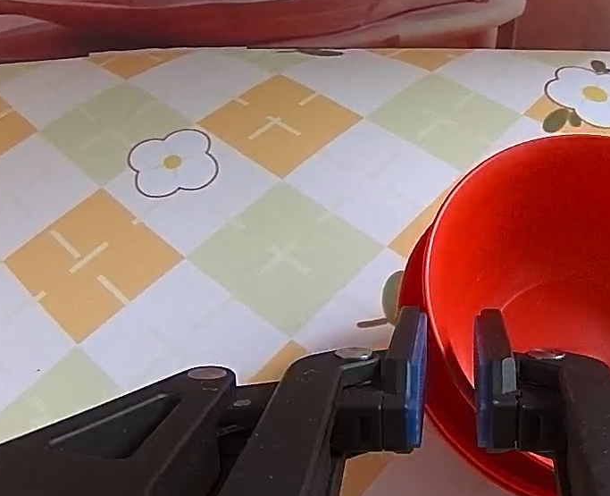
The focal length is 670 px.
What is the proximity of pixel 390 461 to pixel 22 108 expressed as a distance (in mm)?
248

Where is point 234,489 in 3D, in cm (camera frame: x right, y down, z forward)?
(-0.9, 2.6, 7.0)

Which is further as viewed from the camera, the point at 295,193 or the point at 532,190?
the point at 295,193

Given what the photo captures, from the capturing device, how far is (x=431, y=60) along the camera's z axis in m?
0.35

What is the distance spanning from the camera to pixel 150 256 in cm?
26.7

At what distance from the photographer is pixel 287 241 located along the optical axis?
271 mm

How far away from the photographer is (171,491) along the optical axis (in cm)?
7.5

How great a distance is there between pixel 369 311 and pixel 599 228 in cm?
9.1

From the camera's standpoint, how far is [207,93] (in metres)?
0.33

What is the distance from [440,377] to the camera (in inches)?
5.90

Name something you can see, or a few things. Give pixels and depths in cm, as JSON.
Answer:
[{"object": "red bowls", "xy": [602, 264], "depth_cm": 20.2}, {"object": "counter", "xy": [103, 204], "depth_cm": 28.3}]

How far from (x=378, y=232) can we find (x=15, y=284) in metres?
0.15

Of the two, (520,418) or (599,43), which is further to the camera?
(599,43)

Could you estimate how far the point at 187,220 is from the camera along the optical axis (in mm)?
277

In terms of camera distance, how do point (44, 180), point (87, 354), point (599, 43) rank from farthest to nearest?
point (599, 43)
point (44, 180)
point (87, 354)

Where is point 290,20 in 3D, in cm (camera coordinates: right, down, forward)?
(-1.2, -14.5, 41.5)

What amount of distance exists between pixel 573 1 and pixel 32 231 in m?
0.41

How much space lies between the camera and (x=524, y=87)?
334 mm
